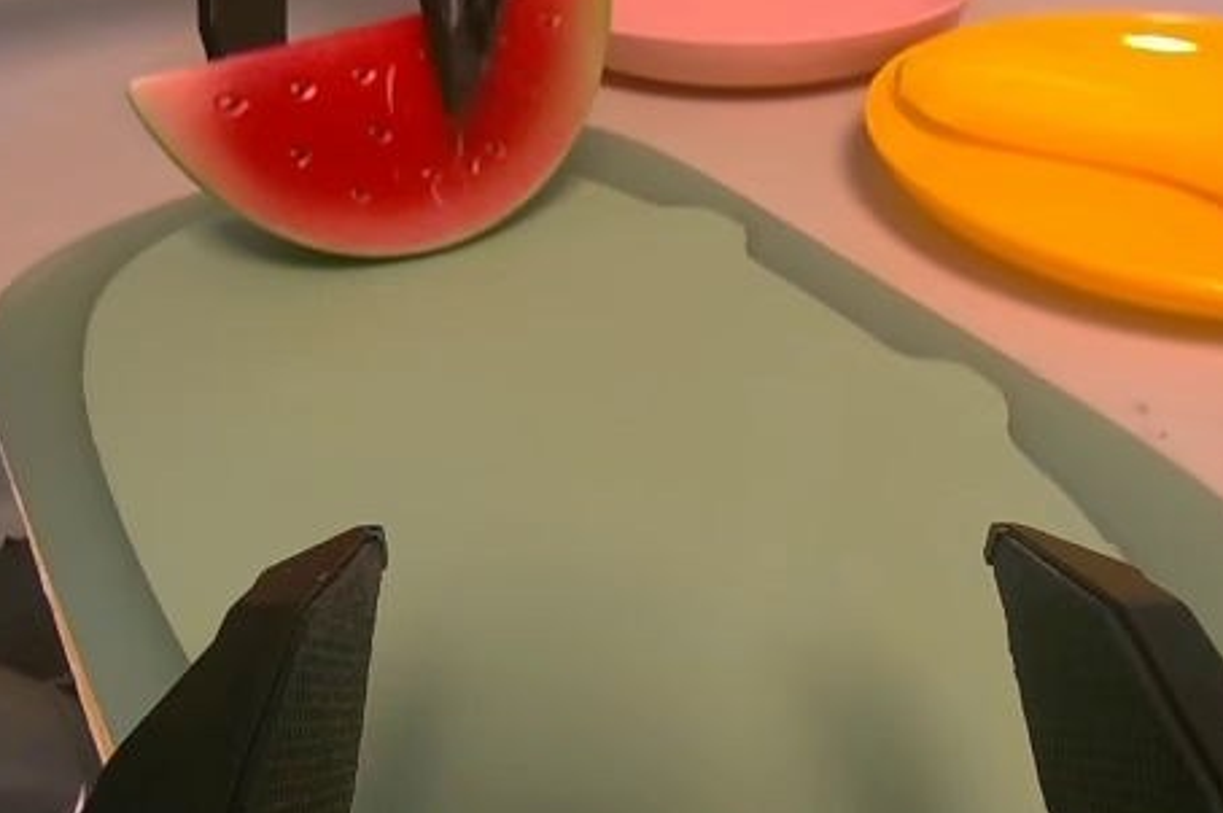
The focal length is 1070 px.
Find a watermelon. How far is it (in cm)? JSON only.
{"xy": [324, 138], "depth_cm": 25.2}
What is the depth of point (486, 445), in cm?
22.6
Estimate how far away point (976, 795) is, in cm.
16.5
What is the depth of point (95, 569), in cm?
19.7
